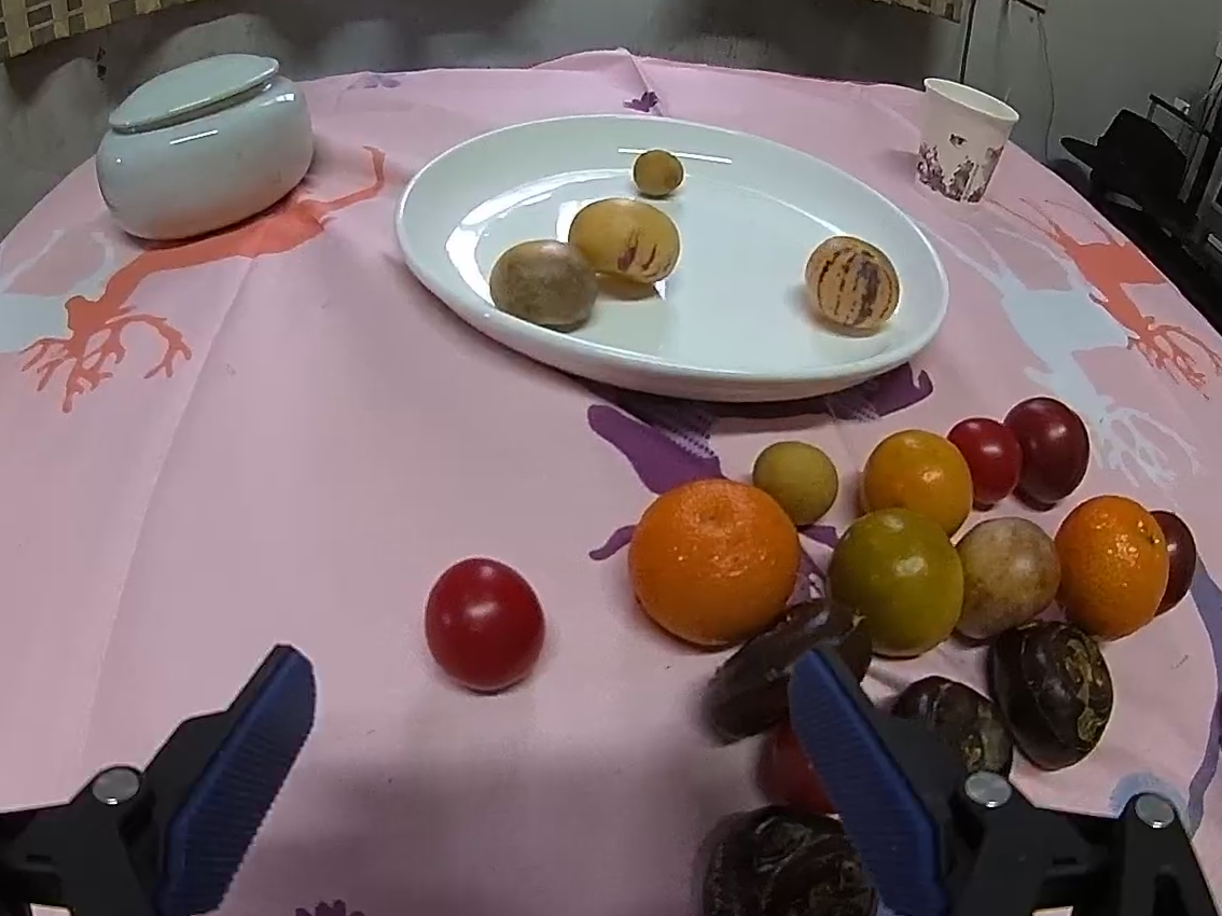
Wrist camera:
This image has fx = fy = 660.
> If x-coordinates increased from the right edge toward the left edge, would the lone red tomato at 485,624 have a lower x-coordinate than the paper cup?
No
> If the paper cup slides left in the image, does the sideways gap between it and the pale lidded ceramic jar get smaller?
Yes
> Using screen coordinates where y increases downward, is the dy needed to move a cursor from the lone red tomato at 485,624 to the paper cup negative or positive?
Negative
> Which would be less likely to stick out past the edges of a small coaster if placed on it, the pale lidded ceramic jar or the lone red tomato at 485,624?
The lone red tomato
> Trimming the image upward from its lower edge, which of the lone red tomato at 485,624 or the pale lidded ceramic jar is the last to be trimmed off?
The pale lidded ceramic jar
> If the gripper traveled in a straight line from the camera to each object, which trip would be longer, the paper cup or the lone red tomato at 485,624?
The paper cup
